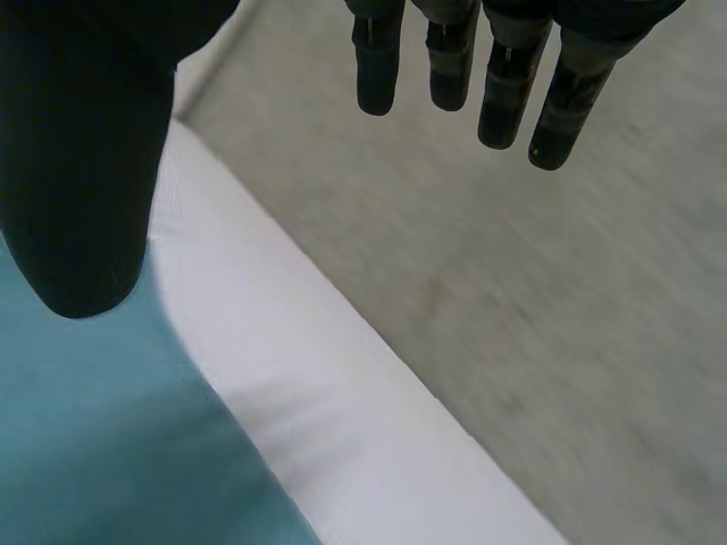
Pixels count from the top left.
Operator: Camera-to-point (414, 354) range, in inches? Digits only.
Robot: 25.5
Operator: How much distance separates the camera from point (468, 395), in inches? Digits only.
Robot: 24.1
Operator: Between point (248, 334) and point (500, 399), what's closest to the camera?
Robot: point (248, 334)
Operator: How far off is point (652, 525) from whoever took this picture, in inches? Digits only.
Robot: 20.2
